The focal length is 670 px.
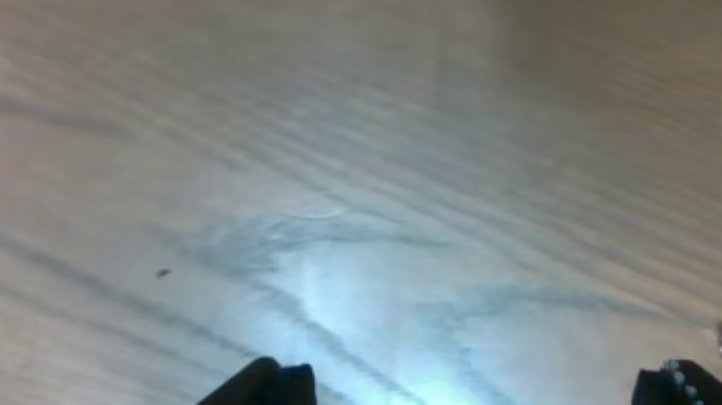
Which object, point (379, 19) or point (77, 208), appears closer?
point (379, 19)

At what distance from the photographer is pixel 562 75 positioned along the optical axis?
272mm

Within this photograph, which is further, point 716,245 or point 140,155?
point 140,155

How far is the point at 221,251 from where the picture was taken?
306mm

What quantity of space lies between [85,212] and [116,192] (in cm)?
1.6

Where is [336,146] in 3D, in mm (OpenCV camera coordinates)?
(-9, -24, 291)

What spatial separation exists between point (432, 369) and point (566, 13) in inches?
6.52

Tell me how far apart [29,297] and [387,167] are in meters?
0.167

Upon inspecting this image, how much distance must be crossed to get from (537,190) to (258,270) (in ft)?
0.415

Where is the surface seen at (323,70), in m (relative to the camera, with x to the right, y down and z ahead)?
(-0.015, -0.056, 0.287)

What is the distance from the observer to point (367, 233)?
0.967ft

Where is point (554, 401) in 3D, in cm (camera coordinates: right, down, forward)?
(8.7, 9.0, 29.5)

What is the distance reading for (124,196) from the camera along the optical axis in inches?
12.12

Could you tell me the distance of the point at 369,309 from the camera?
0.300m

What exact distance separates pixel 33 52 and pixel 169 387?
0.155 m

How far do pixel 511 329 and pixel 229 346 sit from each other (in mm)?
124

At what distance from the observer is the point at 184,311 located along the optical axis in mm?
312

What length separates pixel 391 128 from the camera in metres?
0.286

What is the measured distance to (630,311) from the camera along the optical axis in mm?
283

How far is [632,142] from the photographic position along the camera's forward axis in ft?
0.892
